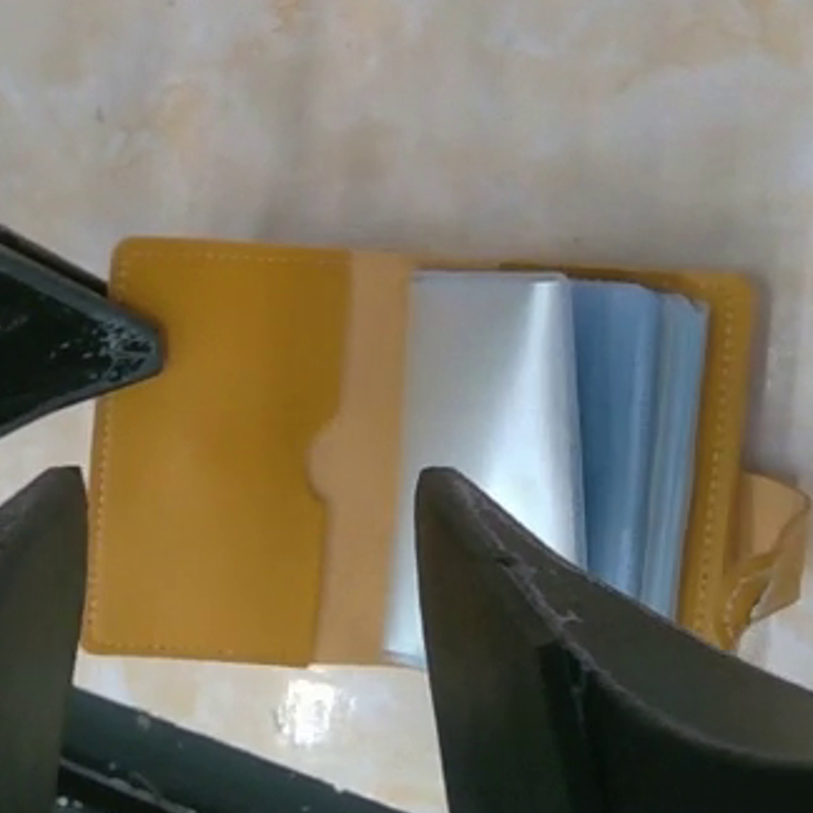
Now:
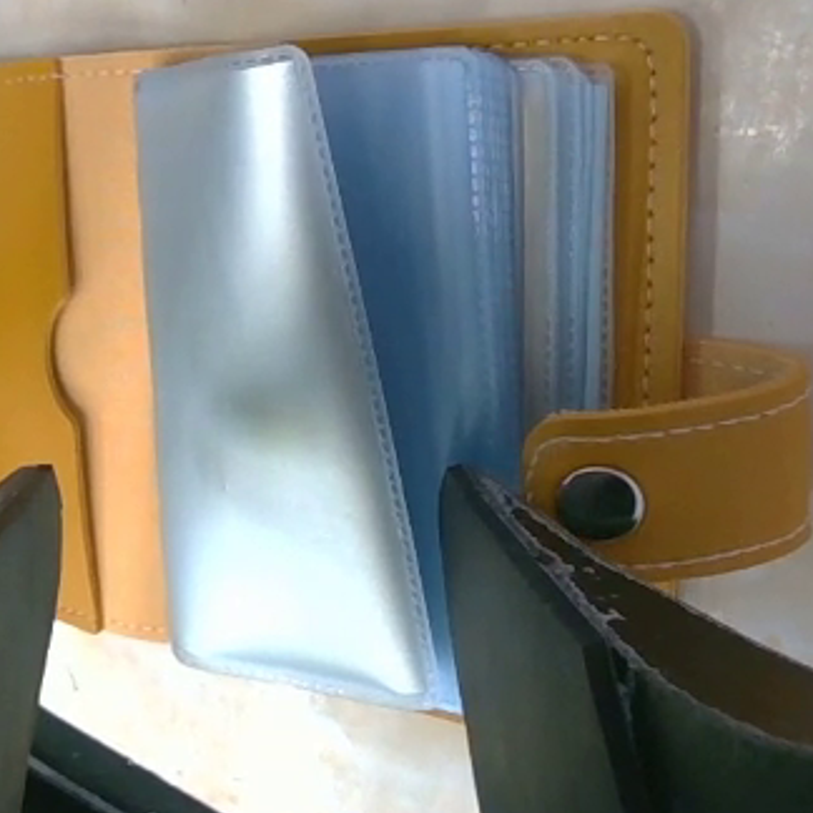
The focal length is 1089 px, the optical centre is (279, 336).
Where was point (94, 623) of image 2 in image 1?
[304, 659]
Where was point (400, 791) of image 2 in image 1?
hidden
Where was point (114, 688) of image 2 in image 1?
[306, 730]
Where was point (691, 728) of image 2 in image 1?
on the gripper
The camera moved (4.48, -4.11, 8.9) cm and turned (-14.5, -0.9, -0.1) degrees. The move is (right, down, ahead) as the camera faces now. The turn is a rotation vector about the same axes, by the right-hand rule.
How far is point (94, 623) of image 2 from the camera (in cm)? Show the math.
Match in image 1: (304, 659)
Lens distortion: small
Without the rotation = (304, 659) rotated by (14.5, 0.9, 0.1) degrees = (320, 375)
Shift in y = 375 − 623 = -248 px
Pixels from centre = 375 − 336 = 39 px
Depth = (focal length × move down − pixels from centre × move ahead) ÷ shift = (1089 × (-4.11) − 39 × 8.9) ÷ (-248) = (-4475.79 − 347.1) ÷ (-248) = -4822.89 ÷ (-248) = 19.4 cm
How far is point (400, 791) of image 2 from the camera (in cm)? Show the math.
Match in image 1: hidden, so can't triangulate
Depth ≈ 18.2 cm
